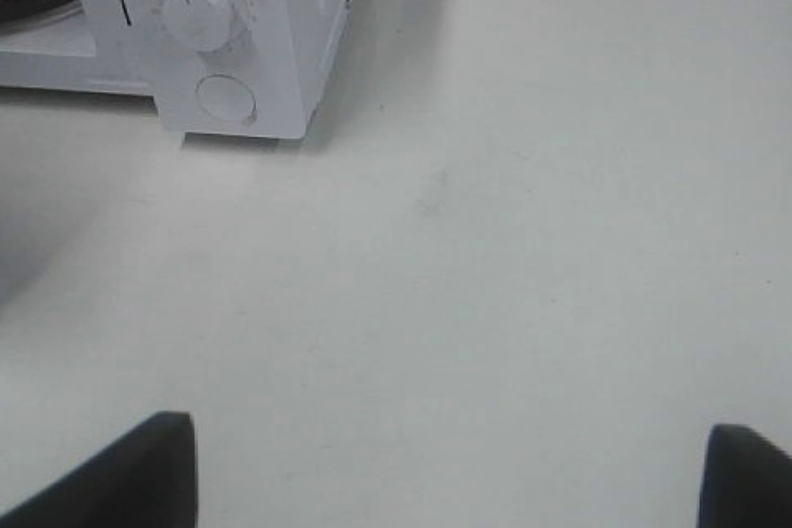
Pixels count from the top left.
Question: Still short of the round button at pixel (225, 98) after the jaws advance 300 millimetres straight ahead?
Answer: yes

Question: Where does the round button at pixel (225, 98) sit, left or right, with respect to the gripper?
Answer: left

